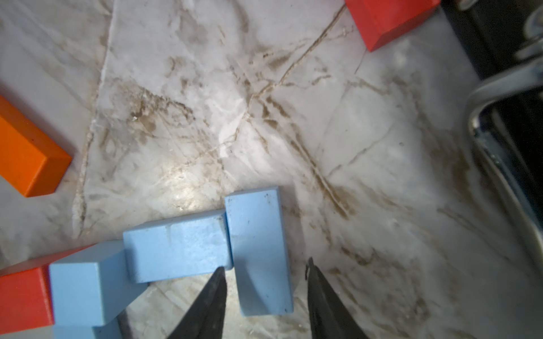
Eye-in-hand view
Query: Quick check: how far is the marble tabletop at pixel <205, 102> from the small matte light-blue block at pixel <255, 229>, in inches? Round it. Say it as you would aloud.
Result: Three inches
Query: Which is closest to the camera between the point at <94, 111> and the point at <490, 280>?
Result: The point at <490, 280>
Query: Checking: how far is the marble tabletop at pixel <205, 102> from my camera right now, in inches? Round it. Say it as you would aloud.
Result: Five inches
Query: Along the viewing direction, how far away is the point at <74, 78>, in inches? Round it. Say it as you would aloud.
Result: Five inches
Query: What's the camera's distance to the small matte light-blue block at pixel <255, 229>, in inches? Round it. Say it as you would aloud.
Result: Four inches
